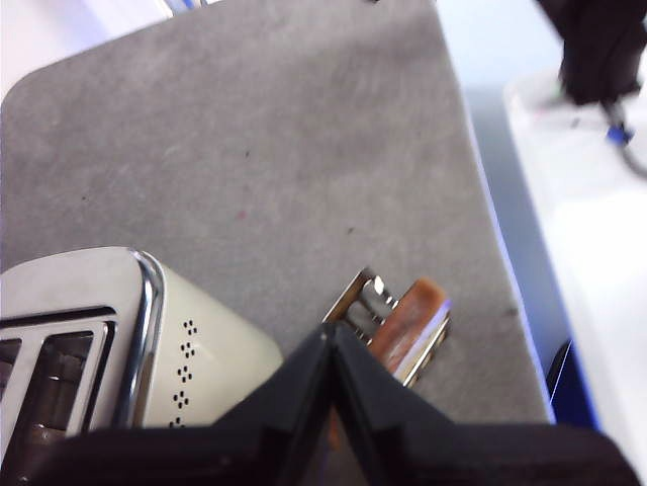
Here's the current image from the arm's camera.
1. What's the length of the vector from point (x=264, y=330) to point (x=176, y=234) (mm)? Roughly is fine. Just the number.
177
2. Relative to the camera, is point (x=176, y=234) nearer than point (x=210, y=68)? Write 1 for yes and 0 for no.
1
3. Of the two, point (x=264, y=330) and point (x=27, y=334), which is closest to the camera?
point (x=27, y=334)
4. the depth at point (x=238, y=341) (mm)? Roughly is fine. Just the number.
313
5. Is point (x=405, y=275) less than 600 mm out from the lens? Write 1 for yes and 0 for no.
1
